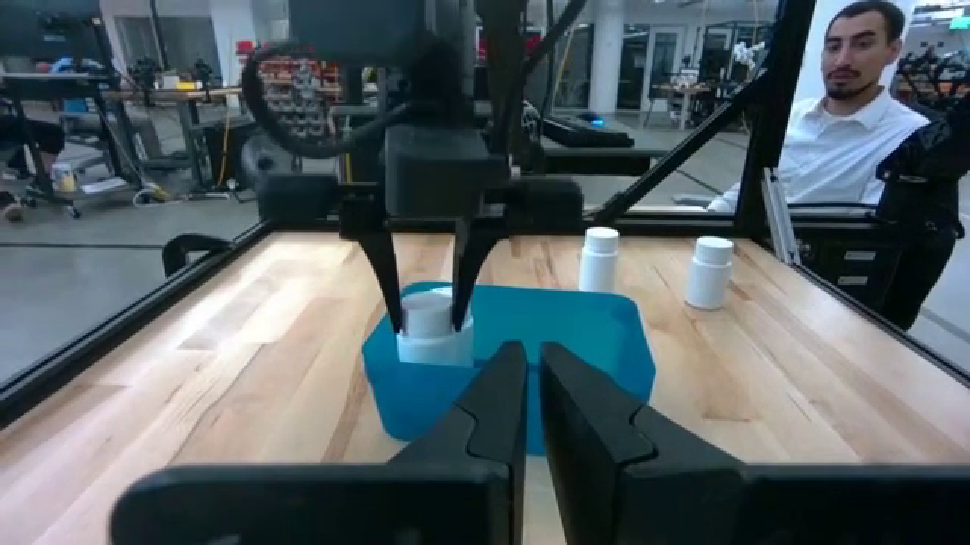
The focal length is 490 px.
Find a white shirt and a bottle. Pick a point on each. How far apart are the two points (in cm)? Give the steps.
White shirt: pixel (837, 146), depth ≈ 111.2 cm
Bottle: pixel (708, 277), depth ≈ 52.2 cm
Gap across the image ≈ 63.9 cm
Depth gap = 111.2 - 52.2 = 59.0 cm
Distance = √(gap across the image² + depth gap²) = √(63.9² + 59.0²) = 87.0 cm
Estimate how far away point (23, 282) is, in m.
2.324
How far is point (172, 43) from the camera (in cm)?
379.9
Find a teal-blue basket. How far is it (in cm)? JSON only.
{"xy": [584, 320], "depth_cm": 41.6}
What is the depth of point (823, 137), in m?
1.132
